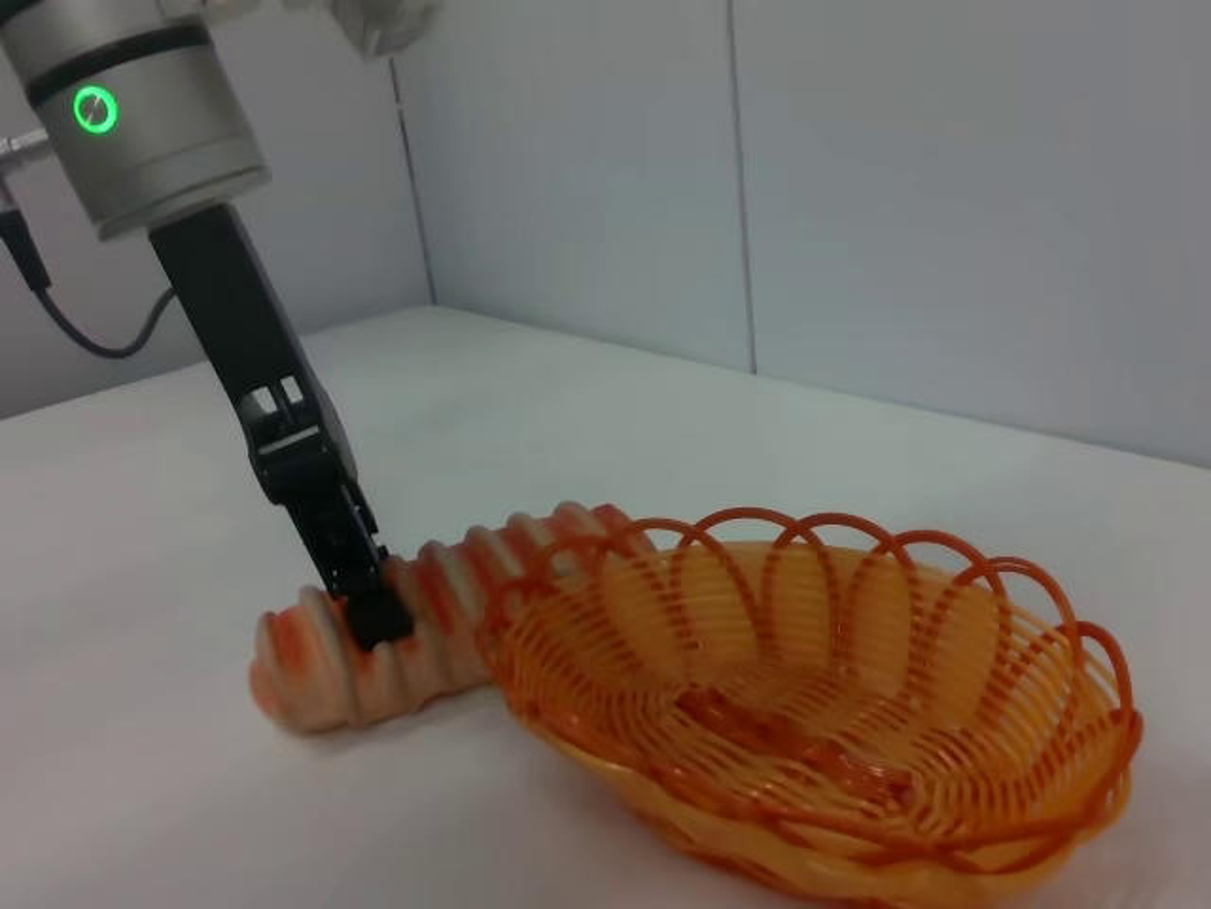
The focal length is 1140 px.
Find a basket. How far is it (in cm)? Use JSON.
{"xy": [842, 724], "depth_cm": 34.1}
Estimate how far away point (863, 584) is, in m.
0.36
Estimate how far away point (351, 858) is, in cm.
32.6
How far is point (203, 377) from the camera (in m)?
0.87
